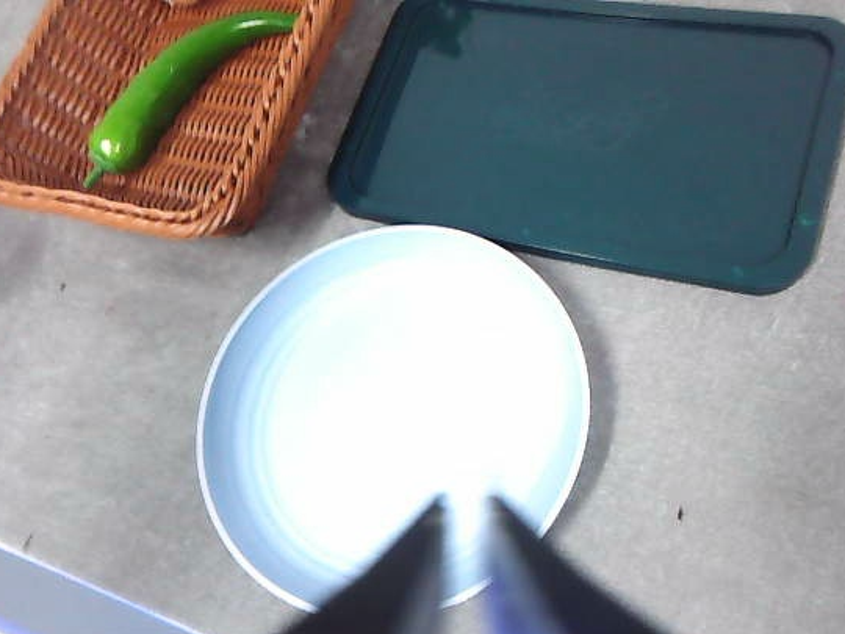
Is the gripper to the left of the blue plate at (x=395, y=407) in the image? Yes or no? No
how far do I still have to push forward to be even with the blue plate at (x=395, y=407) The blue plate at (x=395, y=407) lies ahead of the gripper tips, along the gripper axis, by 233 millimeters.
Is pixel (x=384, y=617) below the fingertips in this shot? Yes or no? Yes.
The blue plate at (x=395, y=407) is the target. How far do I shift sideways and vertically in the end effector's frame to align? The in-plane displacement from the gripper axis to the blue plate at (x=395, y=407) amounts to 39 millimeters to the left and 78 millimeters down.
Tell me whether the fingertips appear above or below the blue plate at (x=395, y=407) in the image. The fingertips appear below the blue plate at (x=395, y=407) in the image.
